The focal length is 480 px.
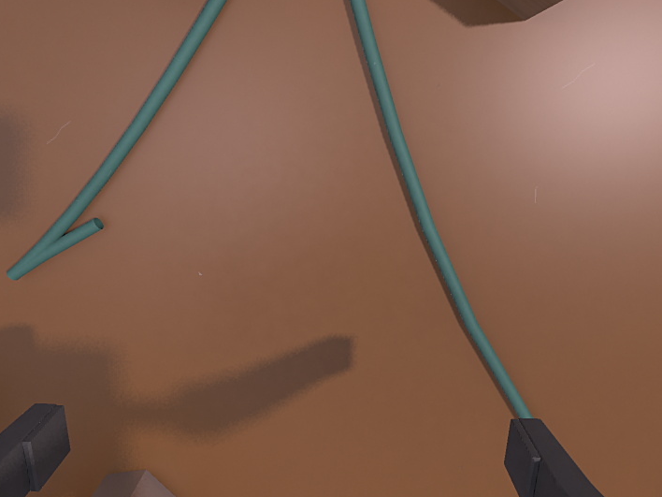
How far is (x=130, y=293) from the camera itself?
0.189 metres

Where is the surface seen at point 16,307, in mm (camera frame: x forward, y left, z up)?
(193, 126, -24)

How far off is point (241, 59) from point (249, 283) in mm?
81

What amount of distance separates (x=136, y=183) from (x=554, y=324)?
0.168 metres

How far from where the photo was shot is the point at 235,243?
182 millimetres

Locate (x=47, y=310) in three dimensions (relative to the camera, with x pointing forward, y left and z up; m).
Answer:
(0.193, 0.114, -0.025)

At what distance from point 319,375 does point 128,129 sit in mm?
118

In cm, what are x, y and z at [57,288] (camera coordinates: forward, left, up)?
(19.0, 10.8, -1.6)

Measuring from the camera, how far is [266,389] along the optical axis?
0.199 metres

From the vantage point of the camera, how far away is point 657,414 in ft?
0.641

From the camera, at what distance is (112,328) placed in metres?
0.194

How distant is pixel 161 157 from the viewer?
175 mm

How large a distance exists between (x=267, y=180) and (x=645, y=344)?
0.521ft

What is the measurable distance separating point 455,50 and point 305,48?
5.1 cm

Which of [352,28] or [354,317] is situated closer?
[352,28]

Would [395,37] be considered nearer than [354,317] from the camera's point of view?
Yes

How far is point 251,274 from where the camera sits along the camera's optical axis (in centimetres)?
18.6

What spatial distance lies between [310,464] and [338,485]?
16 millimetres

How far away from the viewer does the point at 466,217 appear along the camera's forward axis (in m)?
0.177

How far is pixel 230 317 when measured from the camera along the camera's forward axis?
0.191m
